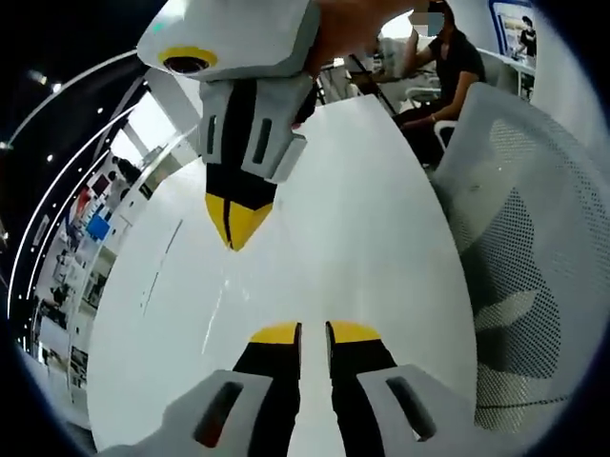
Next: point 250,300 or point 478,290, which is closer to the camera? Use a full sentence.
Of point 250,300 and point 478,290, the shallower in depth is point 478,290.
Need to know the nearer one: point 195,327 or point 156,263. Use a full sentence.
Of point 156,263 and point 195,327, the one nearer the lens is point 195,327.
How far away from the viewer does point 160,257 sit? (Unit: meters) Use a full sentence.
Seen from the camera, point 160,257 lies at a depth of 0.417m.
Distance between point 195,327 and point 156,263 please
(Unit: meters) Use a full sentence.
The actual distance between point 195,327 and point 156,263 is close to 0.284m.
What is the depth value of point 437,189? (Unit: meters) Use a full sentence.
In this image, the depth of point 437,189 is roughly 0.258m.
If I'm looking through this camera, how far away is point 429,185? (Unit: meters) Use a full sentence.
Point 429,185 is at a depth of 0.255m.
